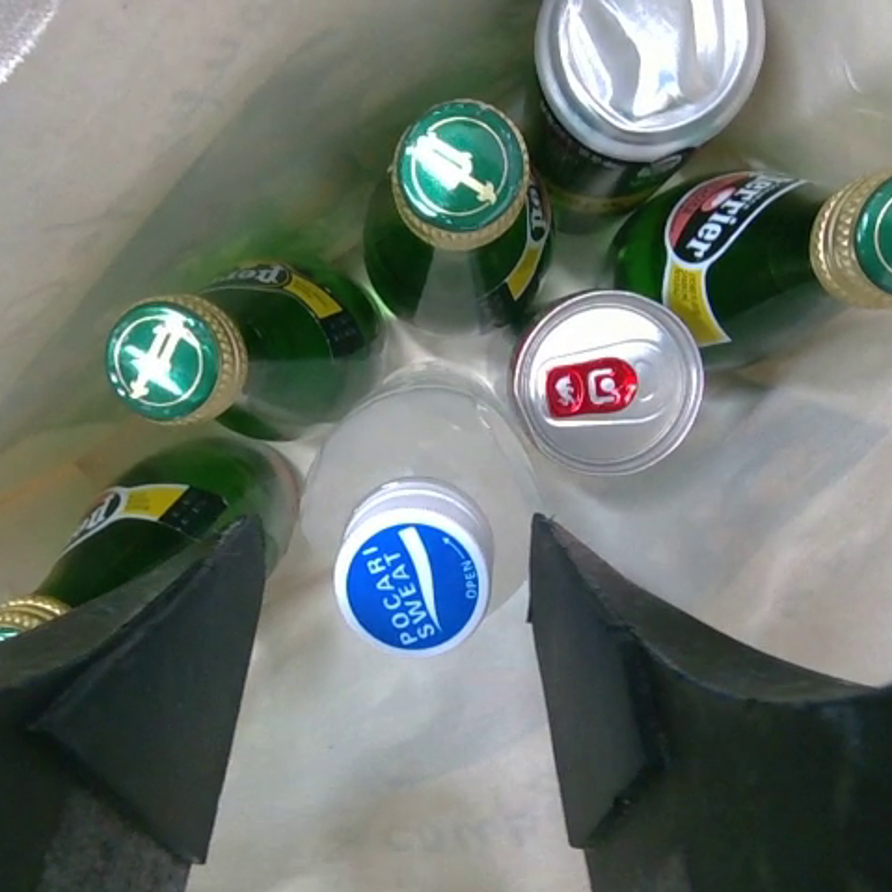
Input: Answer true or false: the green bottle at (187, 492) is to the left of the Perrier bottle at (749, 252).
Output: true
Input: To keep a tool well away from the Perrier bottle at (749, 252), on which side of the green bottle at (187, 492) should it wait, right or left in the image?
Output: left
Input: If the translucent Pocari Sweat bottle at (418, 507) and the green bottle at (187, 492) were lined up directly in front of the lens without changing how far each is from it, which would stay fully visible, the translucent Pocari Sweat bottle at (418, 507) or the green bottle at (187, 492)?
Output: the translucent Pocari Sweat bottle
